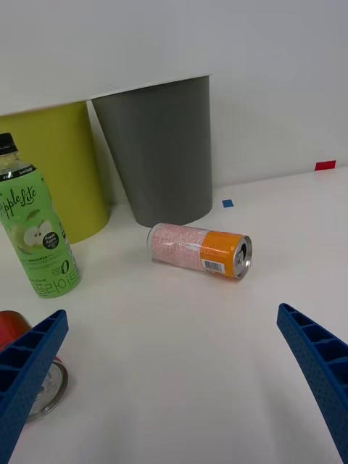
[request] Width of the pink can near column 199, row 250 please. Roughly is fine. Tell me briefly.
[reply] The pink can near column 199, row 250: about 5 cm.
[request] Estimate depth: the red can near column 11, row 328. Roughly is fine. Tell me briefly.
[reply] Roughly 27 cm.
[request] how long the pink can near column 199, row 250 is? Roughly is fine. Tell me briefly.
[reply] Maybe 14 cm.
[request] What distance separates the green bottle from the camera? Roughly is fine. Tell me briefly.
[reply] About 33 cm from the camera.
